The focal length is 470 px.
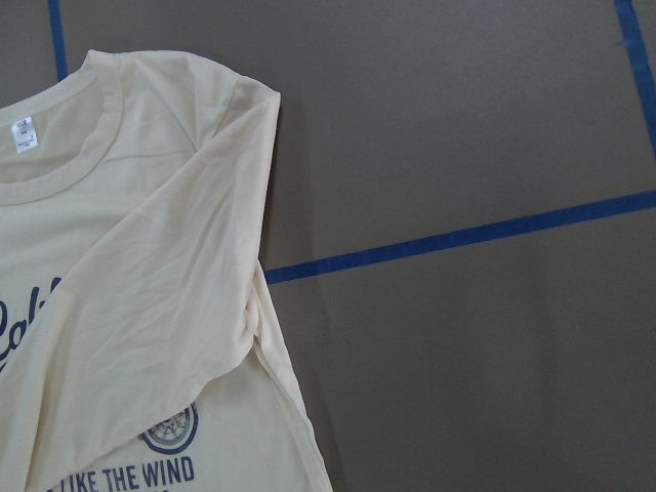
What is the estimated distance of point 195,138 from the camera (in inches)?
13.55

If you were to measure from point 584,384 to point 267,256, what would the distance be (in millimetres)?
213

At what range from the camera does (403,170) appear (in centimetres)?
31.1

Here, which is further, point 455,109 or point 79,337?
point 79,337

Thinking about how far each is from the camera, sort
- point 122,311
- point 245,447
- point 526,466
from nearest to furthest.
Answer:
point 526,466 < point 245,447 < point 122,311

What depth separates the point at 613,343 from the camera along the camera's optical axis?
10.86 inches

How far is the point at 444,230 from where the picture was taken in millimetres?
302

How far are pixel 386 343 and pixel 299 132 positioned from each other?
0.15 metres

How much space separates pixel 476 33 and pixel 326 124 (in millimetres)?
112

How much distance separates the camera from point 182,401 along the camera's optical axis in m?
0.33

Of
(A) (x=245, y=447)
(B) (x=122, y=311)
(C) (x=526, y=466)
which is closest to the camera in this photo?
(C) (x=526, y=466)

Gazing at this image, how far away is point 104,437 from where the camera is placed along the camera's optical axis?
0.34m

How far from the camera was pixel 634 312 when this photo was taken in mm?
274

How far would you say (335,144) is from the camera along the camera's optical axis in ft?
1.06

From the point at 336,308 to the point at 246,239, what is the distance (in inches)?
2.94

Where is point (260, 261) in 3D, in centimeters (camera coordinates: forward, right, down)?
(33.0, -4.8, 1.2)

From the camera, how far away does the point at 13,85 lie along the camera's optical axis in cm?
39.1

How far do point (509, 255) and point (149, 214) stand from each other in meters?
0.25

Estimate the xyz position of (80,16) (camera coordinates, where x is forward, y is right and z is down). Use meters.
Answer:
(0.379, -0.200, -0.183)

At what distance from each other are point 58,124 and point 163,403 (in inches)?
9.19

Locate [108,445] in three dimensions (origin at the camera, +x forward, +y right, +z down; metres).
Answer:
(0.341, -0.159, 0.145)

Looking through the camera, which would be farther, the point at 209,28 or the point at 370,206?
the point at 209,28
